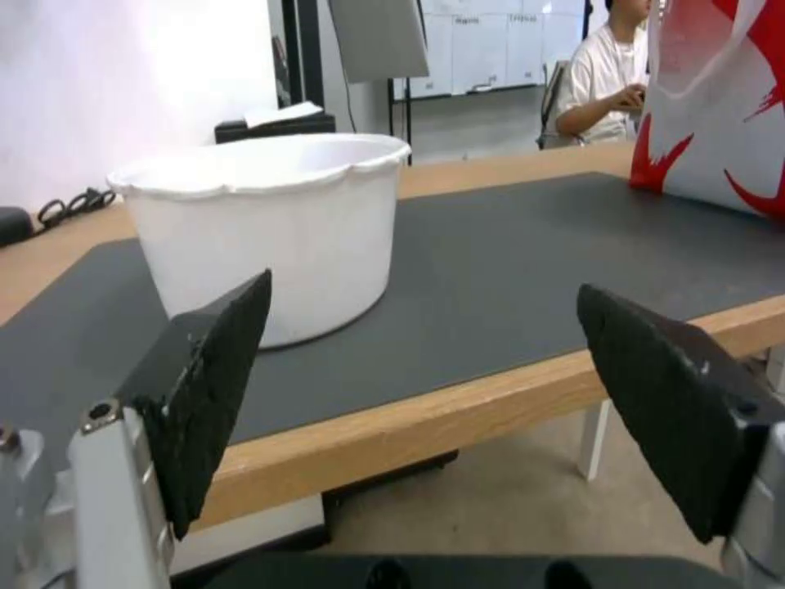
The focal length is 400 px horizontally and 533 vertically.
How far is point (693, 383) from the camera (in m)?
0.09
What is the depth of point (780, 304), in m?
0.33
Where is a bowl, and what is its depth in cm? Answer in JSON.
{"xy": [262, 222], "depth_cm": 25.6}
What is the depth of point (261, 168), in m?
0.44
